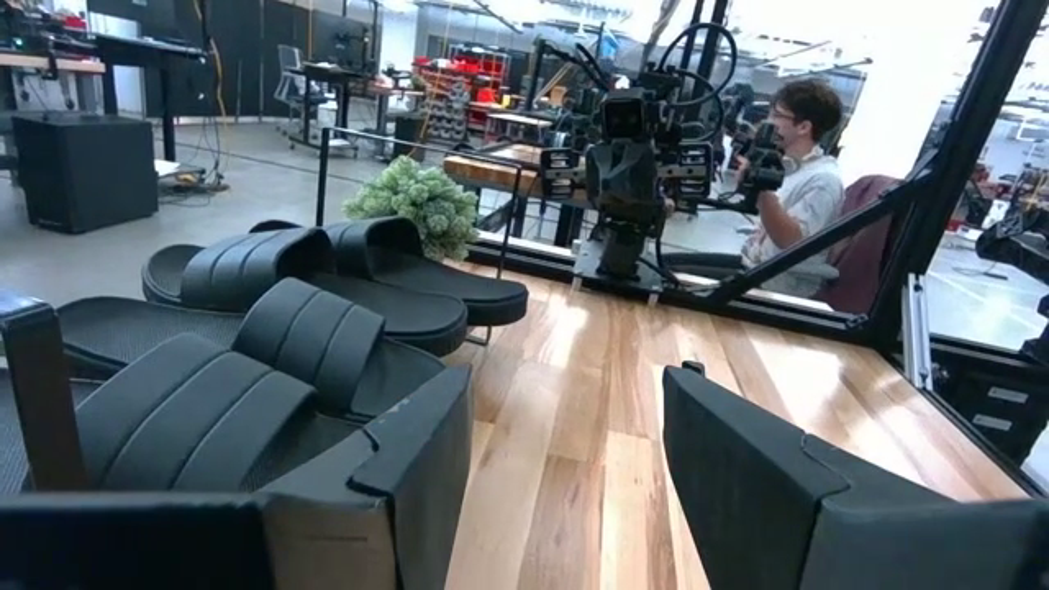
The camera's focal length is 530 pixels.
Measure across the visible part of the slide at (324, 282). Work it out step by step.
Real size ~ 25.9 cm
Edges: (158, 252), (464, 308)
Size in pixels = sqrt((464 - 158)**2 + (308 - 252)**2) = 311 px
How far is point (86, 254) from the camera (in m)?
2.504
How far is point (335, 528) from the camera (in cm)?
4.7
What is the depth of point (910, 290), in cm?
68.6
